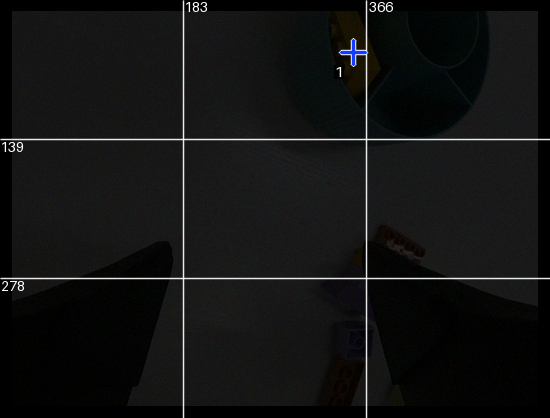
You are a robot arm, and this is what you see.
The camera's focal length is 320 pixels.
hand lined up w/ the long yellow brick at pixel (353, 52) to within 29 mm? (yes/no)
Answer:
No.
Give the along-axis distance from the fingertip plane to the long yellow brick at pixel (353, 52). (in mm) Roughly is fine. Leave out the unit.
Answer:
134
